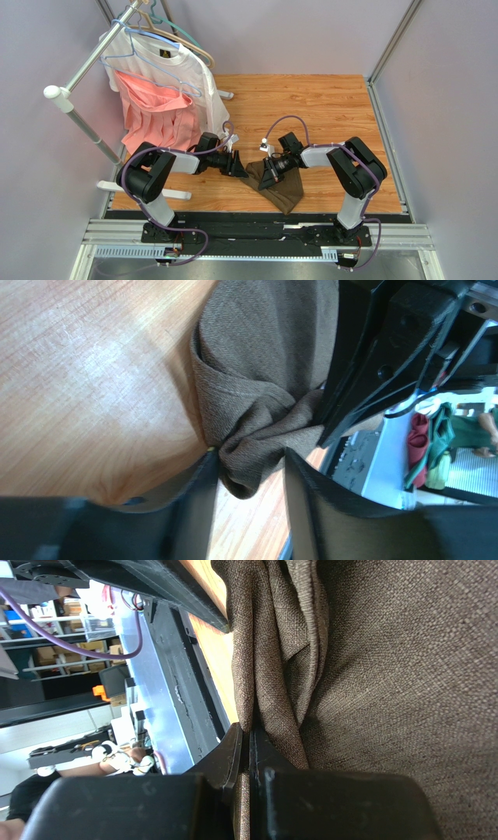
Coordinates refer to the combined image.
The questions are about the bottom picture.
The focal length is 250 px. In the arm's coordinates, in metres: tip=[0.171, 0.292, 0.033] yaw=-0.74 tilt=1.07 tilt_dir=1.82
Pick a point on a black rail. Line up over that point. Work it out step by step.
Black rail: pixel (195, 711)
Going straight down, the gripper lands at: (278, 717)
Offset right in the image ≈ -0.157 m
Offset up in the image ≈ -0.057 m, ignoring height (the point only appears above the landing spot because of the viewpoint)
Image right, in the arm's axes = (cos(yaw), sin(yaw)) = (cos(-0.74), sin(-0.74)) = (0.738, -0.674)
Image up, in the arm's axes = (-sin(yaw), cos(yaw)) = (0.674, 0.738)
Move = offset right × image right + offset up × image up = -0.157 × (0.738, -0.674) + (-0.057) × (0.674, 0.738) = (-0.154, 0.064) m
Goal = tip + move = (0.171, 0.292) + (-0.154, 0.064) = (0.017, 0.356) m
Distance to move = √((-0.154)² + 0.064²) = 0.167 m
Lined up before moving (within 0.02 m)? 0.167 ≥ 0.02, so no
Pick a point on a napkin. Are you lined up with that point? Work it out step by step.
Napkin: pixel (379, 677)
Going straight down, the gripper lands at: (278, 717)
Offset right in the image ≈ 0.061 m
Offset up in the image ≈ 0.043 m
Image right, in the arm's axes = (cos(yaw), sin(yaw)) = (cos(-0.74), sin(-0.74)) = (0.738, -0.674)
Image up, in the arm's axes = (-sin(yaw), cos(yaw)) = (0.674, 0.738)
Move = offset right × image right + offset up × image up = 0.061 × (0.738, -0.674) + 0.043 × (0.674, 0.738) = (0.074, -0.009) m
Goal = tip + move = (0.171, 0.292) + (0.074, -0.009) = (0.245, 0.283) m
Distance to move = √(0.074² + (-0.009)²) = 0.075 m
Lined up (within 0.02 m)? 0.075 ≥ 0.02, so no
